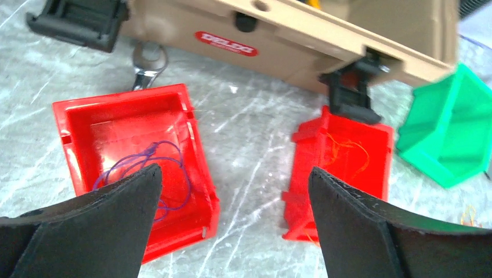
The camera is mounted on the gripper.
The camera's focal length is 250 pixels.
1. quick depth q: does the black moulded latch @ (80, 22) need to go farther from the cam or closer to the cam to get to the small red bin @ (109, 124)?
Farther.
2. which way would the small red bin @ (109, 124) have to go, left or right, to be in the middle of the frame horizontally?
Right.
3. Which way do you shift the gripper sideways to widen the gap between it and the black moulded latch?
Right.
4. Which way in the image, up or down, should the robot move the black moulded latch to put it at the small red bin @ (109, 124)?
Down.
